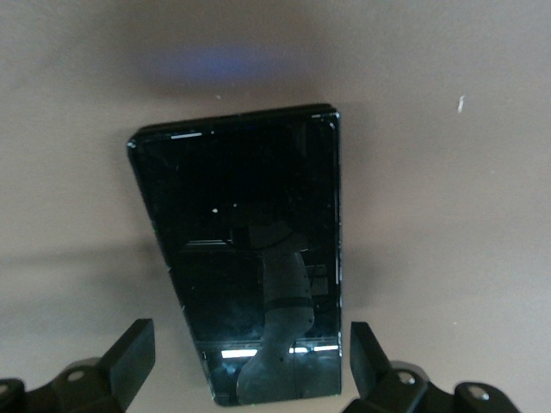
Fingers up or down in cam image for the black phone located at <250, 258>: Up
